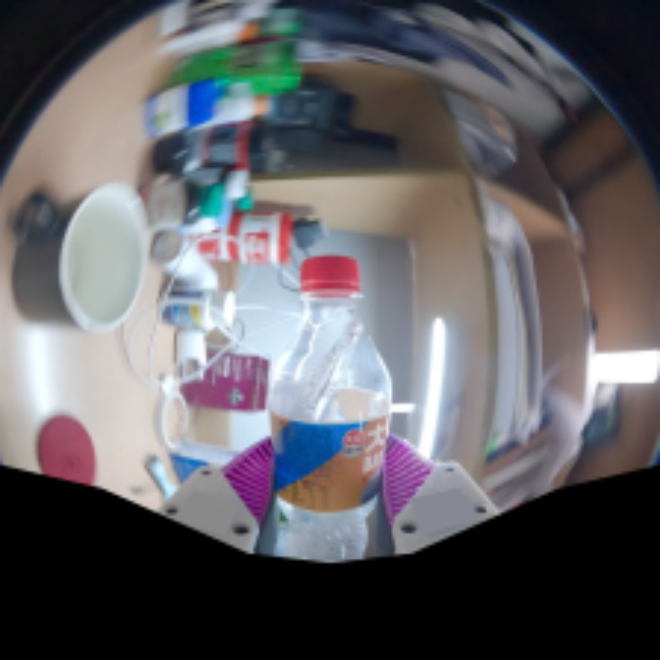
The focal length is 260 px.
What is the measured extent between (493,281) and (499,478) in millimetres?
329

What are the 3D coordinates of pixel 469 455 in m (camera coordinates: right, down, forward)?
(0.197, 0.180, 0.294)

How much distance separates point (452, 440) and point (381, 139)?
81.8 centimetres

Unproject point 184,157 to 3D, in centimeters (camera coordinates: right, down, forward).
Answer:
(-19.3, -22.4, 23.6)

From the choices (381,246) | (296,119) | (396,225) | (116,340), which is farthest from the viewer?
(381,246)

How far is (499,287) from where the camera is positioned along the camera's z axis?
11.49 inches

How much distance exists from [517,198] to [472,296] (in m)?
0.25

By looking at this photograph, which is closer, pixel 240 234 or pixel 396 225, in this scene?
pixel 240 234

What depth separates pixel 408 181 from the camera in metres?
0.36

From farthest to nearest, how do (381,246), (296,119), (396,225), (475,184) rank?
(381,246) > (396,225) > (296,119) > (475,184)

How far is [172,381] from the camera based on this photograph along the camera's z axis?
354 millimetres

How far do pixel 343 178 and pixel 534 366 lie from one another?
38.7 centimetres

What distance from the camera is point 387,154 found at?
0.68m

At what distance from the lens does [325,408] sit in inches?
3.48

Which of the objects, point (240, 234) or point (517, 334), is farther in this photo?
point (240, 234)

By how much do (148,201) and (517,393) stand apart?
47.0cm

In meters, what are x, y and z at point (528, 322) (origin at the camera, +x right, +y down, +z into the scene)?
(0.210, -0.006, 0.214)

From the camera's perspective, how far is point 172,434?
0.34 m

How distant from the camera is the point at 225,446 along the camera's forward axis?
442 mm

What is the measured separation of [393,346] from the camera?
609mm

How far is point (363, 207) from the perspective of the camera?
1.510 ft

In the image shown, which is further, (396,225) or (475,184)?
(396,225)

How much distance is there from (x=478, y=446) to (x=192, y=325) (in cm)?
43.8
